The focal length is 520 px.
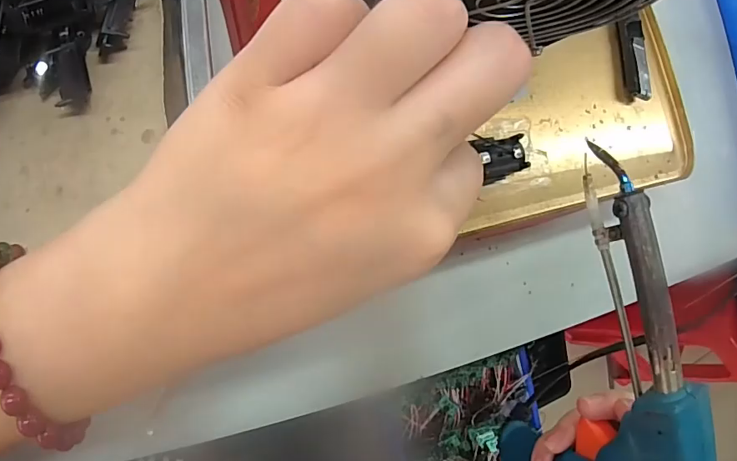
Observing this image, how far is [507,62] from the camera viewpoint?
0.359 feet

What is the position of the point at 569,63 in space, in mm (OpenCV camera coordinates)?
(101, -88, 239)

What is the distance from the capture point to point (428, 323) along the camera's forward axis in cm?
26.2

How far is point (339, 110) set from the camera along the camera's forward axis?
107mm

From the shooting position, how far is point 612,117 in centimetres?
24.9

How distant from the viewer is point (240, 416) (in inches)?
8.70

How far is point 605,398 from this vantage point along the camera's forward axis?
21.5 cm

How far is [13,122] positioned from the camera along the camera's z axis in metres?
0.19

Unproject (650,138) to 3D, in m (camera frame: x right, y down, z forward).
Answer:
(0.160, -0.056, 0.259)

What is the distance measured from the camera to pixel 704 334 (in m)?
0.92

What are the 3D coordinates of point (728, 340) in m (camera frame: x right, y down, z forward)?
(0.767, 0.215, 0.881)

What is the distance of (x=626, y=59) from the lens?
9.93 inches
